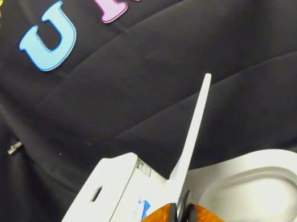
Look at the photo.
The estimated distance from the white tank at (109, 198) to the spot at pixel (49, 210) is 87.4 cm.
The camera is separated from the spot at pixel (92, 17) by 62.4 cm.
The real-world distance between the spot at pixel (120, 204) and the spot at pixel (120, 171) is approximately 12.3 cm.
Comparing the white tank at (109, 198) with the spot at pixel (49, 210), the object at greater depth is the spot at pixel (49, 210).
The z-distance from the camera to the spot at pixel (136, 41) is 63.6 cm.
Comparing the spot at pixel (269, 133) and the spot at pixel (120, 204), the more distant object is the spot at pixel (269, 133).
The camera depth at the spot at pixel (120, 171) is 49.4 cm.
Measured in 3D, the distance from the spot at pixel (92, 17) to the spot at pixel (136, 41) is 23.0 cm.
